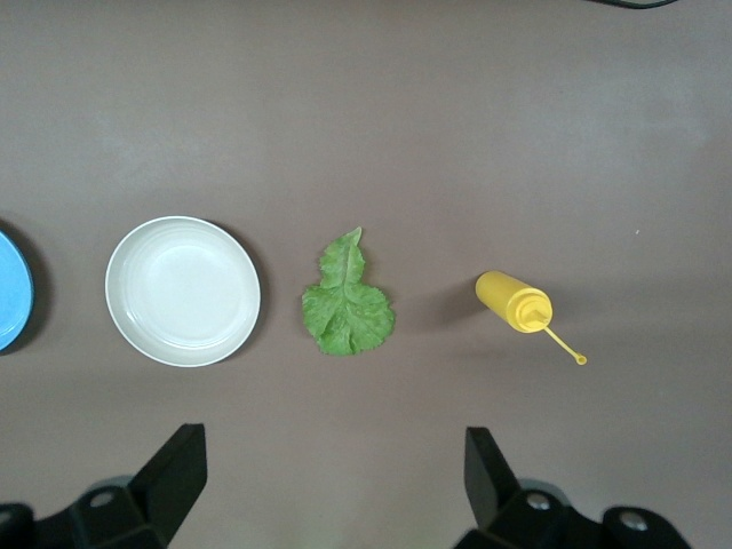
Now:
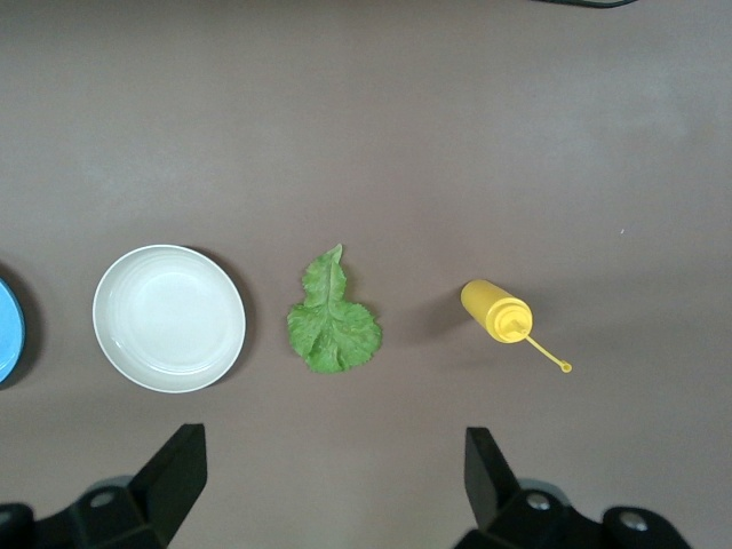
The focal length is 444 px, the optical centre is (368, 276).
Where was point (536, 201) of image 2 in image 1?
[556, 197]
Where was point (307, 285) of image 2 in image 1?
[323, 266]
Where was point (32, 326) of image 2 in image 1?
[41, 291]
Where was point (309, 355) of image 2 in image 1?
[321, 336]
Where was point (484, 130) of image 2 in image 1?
[510, 123]
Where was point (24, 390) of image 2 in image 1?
[29, 356]
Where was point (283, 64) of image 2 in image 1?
[314, 42]
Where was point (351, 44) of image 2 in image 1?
[385, 26]
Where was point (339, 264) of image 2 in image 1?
[357, 247]
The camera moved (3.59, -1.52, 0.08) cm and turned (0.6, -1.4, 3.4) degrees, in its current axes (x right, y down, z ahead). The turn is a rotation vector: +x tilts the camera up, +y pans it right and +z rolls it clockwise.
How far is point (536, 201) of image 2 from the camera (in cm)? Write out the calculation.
Match in image 1: (556, 197)
Lens distortion: small
With the camera's turn undone = (556, 197) rotated by (-0.6, 1.4, -3.4) degrees = (564, 190)
Shift in x = 564 − 536 = 28 px
Pixels from centre = 564 − 368 = 196 px
Depth = (focal length × move right − pixels from centre × move ahead) ÷ shift = (444 × 3.59 − 196 × 0.08) ÷ 28 = (1593.96 − 15.68) ÷ 28 = 1578.28 ÷ 28 = 56.4 cm
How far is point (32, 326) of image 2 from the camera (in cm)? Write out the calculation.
Match in image 1: (41, 291)
Lens distortion: small
With the camera's turn undone = (41, 291) rotated by (-0.6, 1.4, -3.4) degrees = (59, 314)
Shift in x = 59 − 32 = 27 px
Pixels from centre = 59 − 368 = -309 px
Depth = (focal length × move right − pixels from centre × move ahead) ÷ shift = (444 × 3.59 − (-309) × 0.08) ÷ 27 = (1593.96 − (-24.72)) ÷ 27 = 1618.68 ÷ 27 = 60.0 cm
